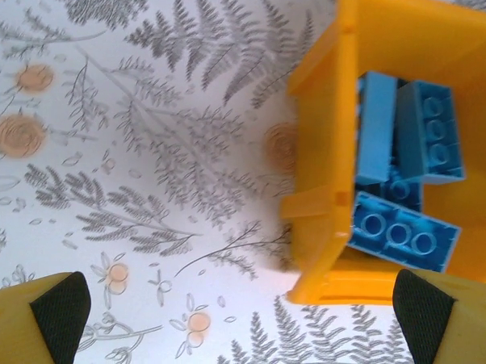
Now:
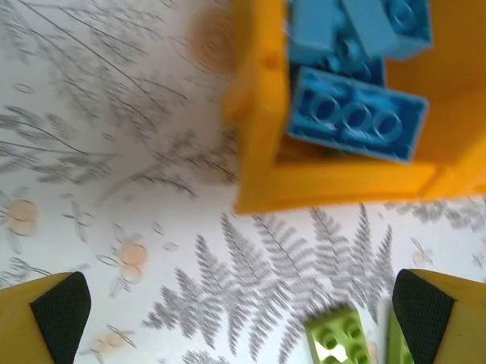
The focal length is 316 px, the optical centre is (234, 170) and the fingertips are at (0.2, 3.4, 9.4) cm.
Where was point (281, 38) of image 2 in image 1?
[351, 175]
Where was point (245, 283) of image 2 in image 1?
[287, 361]
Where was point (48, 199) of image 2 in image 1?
[139, 266]
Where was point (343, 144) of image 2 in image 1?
[386, 254]
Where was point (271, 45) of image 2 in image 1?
[344, 185]
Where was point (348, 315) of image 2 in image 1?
out of view
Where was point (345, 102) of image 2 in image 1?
[389, 219]
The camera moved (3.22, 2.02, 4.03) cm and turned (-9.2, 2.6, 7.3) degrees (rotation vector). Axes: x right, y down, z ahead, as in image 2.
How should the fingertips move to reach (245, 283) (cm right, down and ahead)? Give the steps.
In image 1: (287, 361)
Lens distortion: small
Corrected for the turn = (287, 361) rotated by (9.2, -2.6, -7.3) degrees = (288, 290)
Disparity in x = 288 − 245 = 43 px
Pixels from centre = 288 − 234 = 54 px
Depth = (focal length × move right − pixels from centre × move ahead) / disparity = (316 × 3.22 − 54 × 4.03) / 43 = (1017.52 − 217.62) / 43 = 799.9 / 43 = 18.6 cm
Right of the camera = (x − centre x) × depth / focal length = (245 − 234) × 18.6 / 316 = 0.6 cm
Down from the camera = (y − centre y) × depth / focal length = (283 − 170) × 18.6 / 316 = 6.7 cm
From the fingertips = (right, down, depth) − fingertips = (0.6, 6.7, 18.6) − (0.2, 3.4, 9.4) = (0.4, 3.3, 9.2) cm
Between the fingers? no
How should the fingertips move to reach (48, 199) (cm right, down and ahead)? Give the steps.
In image 1: (139, 266)
Lens distortion: small
Corrected for the turn = (139, 266) rotated by (9.2, -2.6, -7.3) degrees = (137, 226)
Disparity in x = 137 − 48 = 89 px
Pixels from centre = 137 − 234 = -97 px
Depth = (focal length × move right − pixels from centre × move ahead) / disparity = (316 × 3.22 − (-97) × 4.03) / 89 = (1017.52 − (-390.91)) / 89 = 1408.43 / 89 = 15.8 cm
Right of the camera = (x − centre x) × depth / focal length = (48 − 234) × 15.8 / 316 = -9.3 cm
Down from the camera = (y − centre y) × depth / focal length = (199 − 170) × 15.8 / 316 = 1.5 cm
From the fingertips = (right, down, depth) − fingertips = (-9.3, 1.5, 15.8) − (0.2, 3.4, 9.4) = (-9.5, -1.9, 6.4) cm
Between the fingers? no
